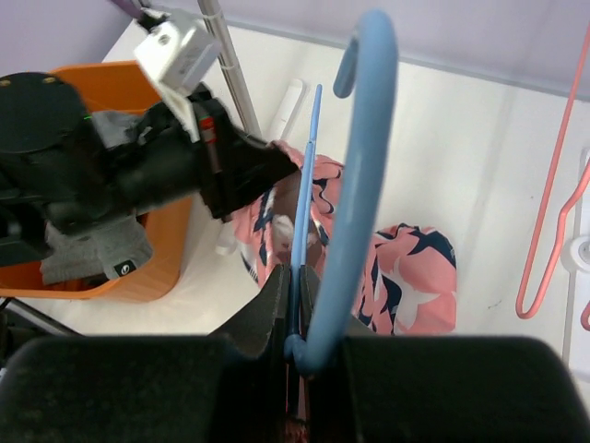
Which is the far one, point (401, 18) or point (92, 20)?
=> point (92, 20)
Compute the depth of point (528, 146) in camera coordinates. (in mm)
=> 613
depth of point (129, 225)
(in mm)
=> 356
Which is at a greater distance from the camera, point (432, 61) or point (426, 260)?
=> point (432, 61)
I'd like the distance from the camera to point (144, 95). (in mm)
=> 644
